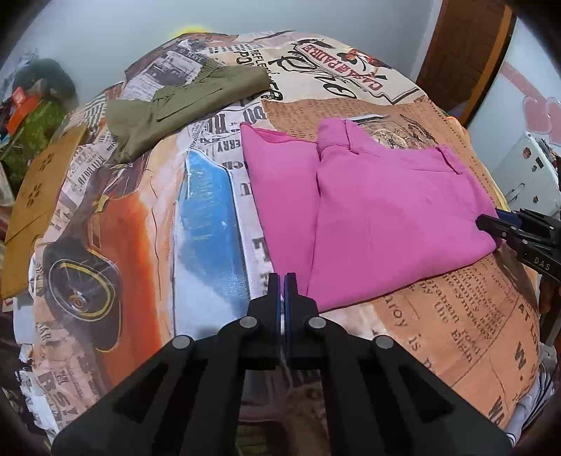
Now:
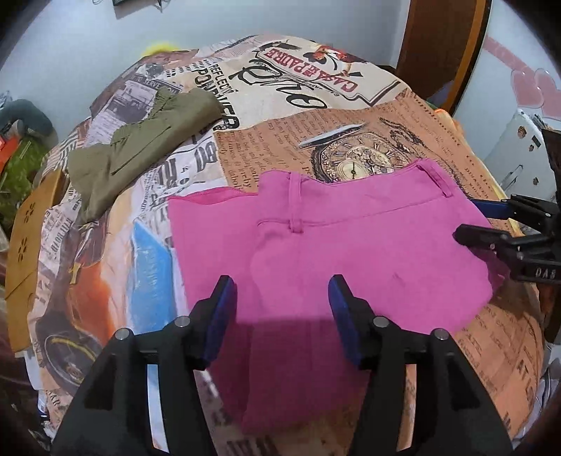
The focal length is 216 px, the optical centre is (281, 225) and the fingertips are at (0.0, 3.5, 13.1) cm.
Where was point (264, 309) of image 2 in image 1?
[332, 203]
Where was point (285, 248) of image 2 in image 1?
[346, 161]
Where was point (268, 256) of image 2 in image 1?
[334, 165]
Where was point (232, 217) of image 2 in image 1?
[292, 148]
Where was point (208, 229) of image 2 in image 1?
[272, 153]
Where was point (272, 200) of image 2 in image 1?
[335, 134]
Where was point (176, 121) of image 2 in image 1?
[226, 86]
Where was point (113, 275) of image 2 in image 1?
[154, 196]
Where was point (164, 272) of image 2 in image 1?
[221, 186]
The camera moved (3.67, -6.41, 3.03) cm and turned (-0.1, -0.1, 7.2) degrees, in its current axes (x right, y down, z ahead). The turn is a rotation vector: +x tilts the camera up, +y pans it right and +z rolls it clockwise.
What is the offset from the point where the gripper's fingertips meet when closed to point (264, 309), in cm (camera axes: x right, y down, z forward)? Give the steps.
Same point in image 1: (332, 203)
Lens distortion: small
Corrected for the turn = (332, 203) rotated by (0.1, 0.1, -7.2) degrees = (329, 196)
Parallax in y = 196 − 309 = -113 px
Pixels from centre = 196 − 225 = -29 px
Depth = (focal length × move down − pixels from centre × move ahead) ÷ parallax = (216 × (-6.41) − (-29) × 3.03) ÷ (-113) = (-1384.56 − (-87.87)) ÷ (-113) = -1296.69 ÷ (-113) = 11.5 cm
Right of the camera ≈ -1.0 cm
Down from the camera ≈ 4.7 cm
Offset = (right, down, depth) − fingertips = (-1.0, 4.7, 11.5) − (0.0, 3.5, 13.1) = (-1.0, 1.2, -1.6) cm
Between the fingers? yes
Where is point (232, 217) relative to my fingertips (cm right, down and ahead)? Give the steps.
Same point in image 1: (292, 148)
Lens distortion: small
Corrected for the turn = (292, 148) rotated by (0.1, 0.1, -7.2) degrees = (283, 147)
Parallax in y = 147 − 217 = -70 px
Pixels from centre = 147 − 225 = -78 px
Depth = (focal length × move down − pixels from centre × move ahead) ÷ parallax = (216 × (-6.41) − (-78) × 3.03) ÷ (-70) = (-1384.56 − (-236.34)) ÷ (-70) = -1148.22 ÷ (-70) = 16.4 cm
Right of the camera = (x − centre x) × depth ÷ focal length = (232 − 281) × 16.4 ÷ 216 = -3.7 cm
Down from the camera = (y − centre y) × depth ÷ focal length = (217 − 225) × 16.4 ÷ 216 = -0.6 cm
Offset = (right, down, depth) − fingertips = (-3.7, -0.6, 16.4) − (0.0, 3.5, 13.1) = (-3.7, -4.1, 3.3) cm
Between the fingers? no
